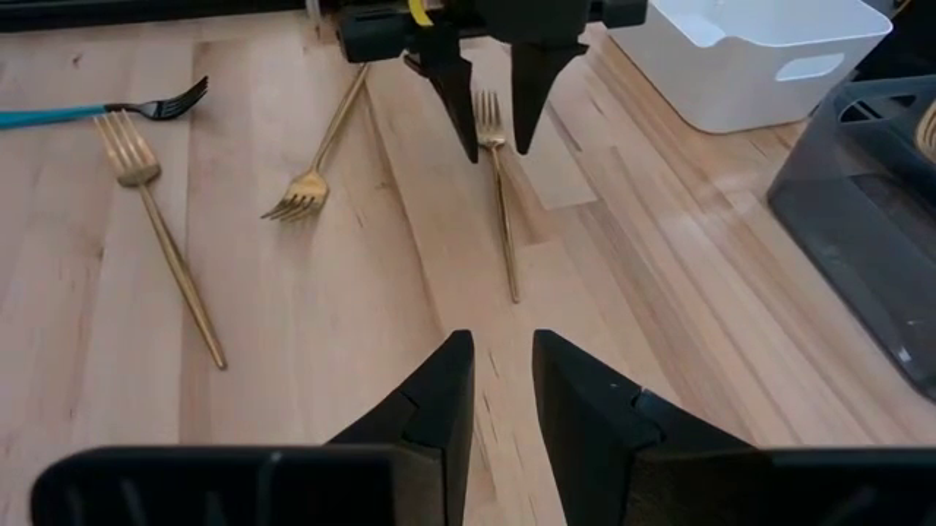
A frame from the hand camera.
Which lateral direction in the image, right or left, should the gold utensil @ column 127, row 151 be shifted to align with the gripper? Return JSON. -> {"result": "right"}
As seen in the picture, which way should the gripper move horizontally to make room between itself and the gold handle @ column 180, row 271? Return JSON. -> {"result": "right"}
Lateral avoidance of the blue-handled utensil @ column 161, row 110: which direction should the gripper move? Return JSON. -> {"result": "right"}
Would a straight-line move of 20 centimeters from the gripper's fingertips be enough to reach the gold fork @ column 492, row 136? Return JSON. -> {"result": false}
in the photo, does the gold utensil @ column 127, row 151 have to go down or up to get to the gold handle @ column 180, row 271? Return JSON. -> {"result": "down"}
